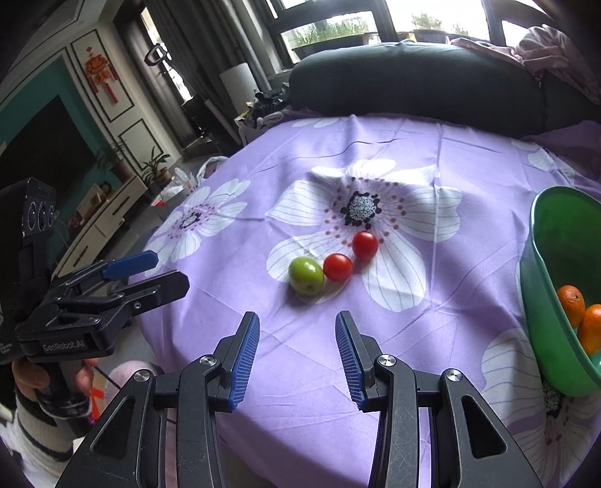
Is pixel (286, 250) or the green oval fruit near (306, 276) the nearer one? The green oval fruit near (306, 276).
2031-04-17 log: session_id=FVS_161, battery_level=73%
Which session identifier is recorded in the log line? The recorded session identifier is FVS_161.
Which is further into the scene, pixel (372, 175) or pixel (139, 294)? Pixel (372, 175).
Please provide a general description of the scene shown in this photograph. The photograph shows an indoor room in which a surface is covered with a purple cloth patterned with large white flowers. Several small round items, some red and one green, rest on the cloth, and a green container holding orange items stands at the right. Black gripper jaws extend into the foreground, while a sofa, windows and potted plants are visible in the background.
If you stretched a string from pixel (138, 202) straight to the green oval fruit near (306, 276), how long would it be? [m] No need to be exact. 2.14 m.
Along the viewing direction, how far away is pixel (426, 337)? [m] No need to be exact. 0.16 m.
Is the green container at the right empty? No, it is not.
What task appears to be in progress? The grippers appear to be used for picking up the small fruits or vegetables and placing them in the green container.
